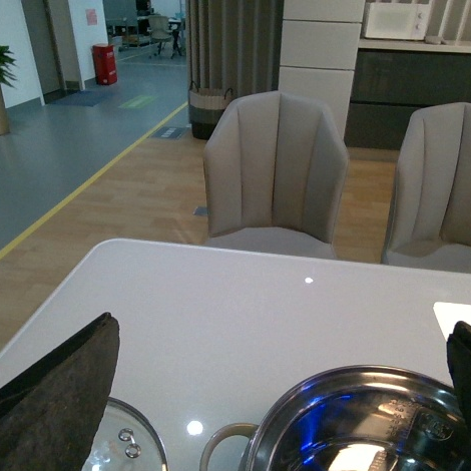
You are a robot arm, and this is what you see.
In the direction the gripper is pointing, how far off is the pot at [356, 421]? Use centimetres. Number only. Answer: 16.4
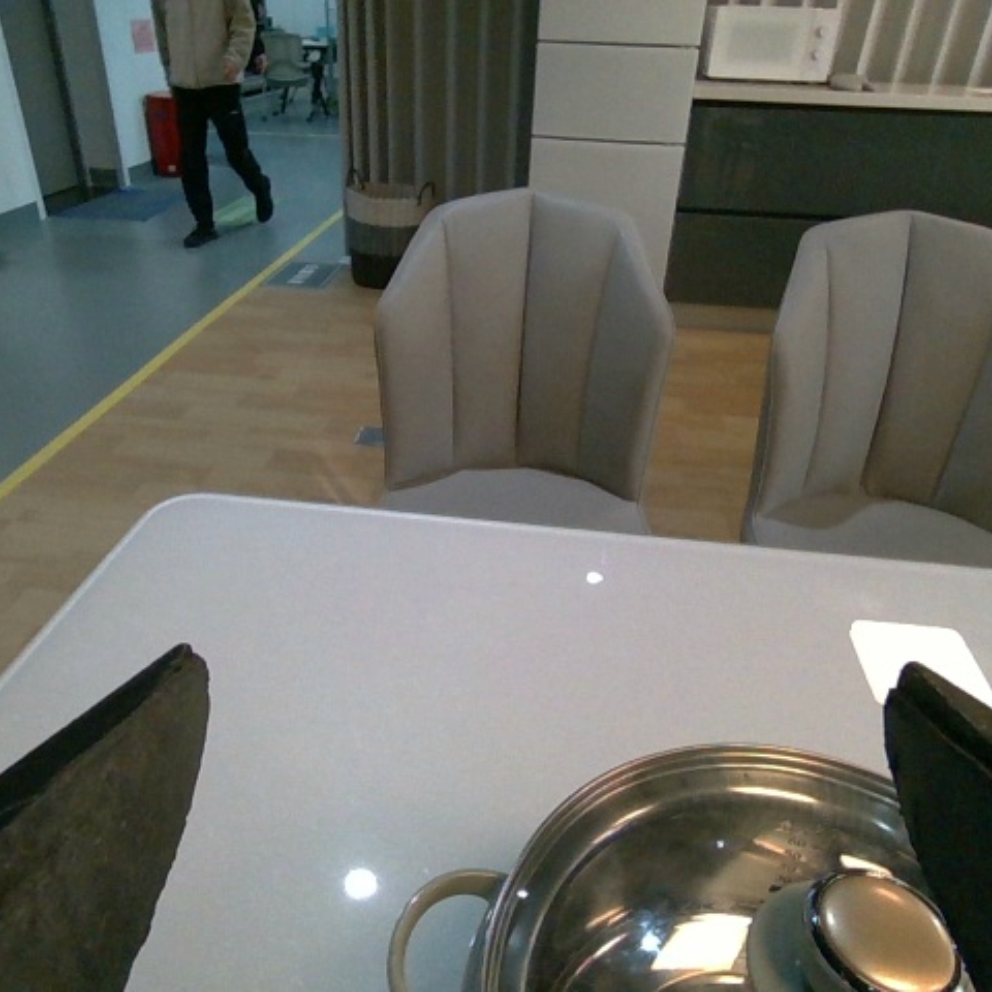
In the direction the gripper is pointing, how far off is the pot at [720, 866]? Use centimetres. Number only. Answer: 16.6
